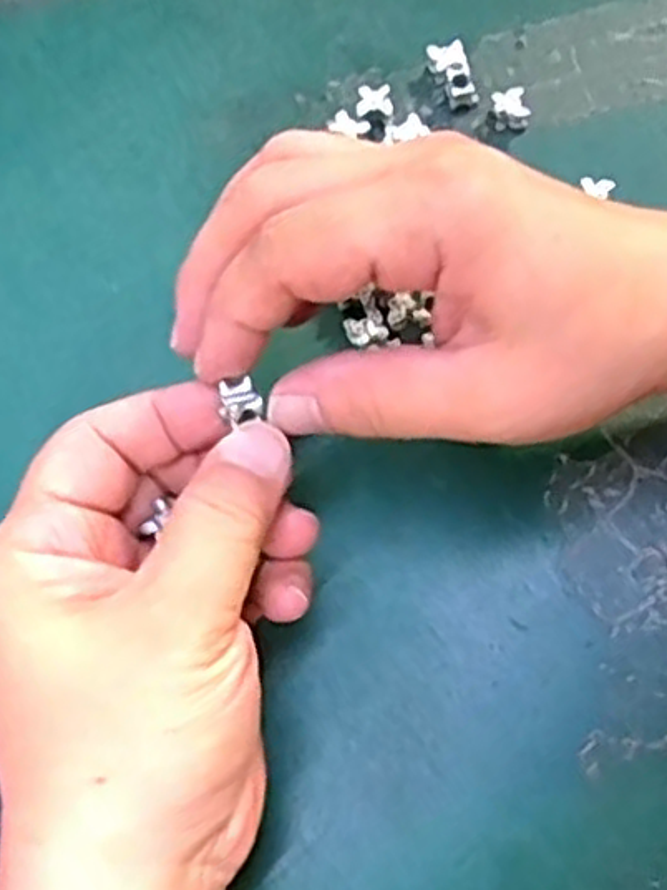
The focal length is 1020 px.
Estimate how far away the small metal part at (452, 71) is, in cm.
33.6
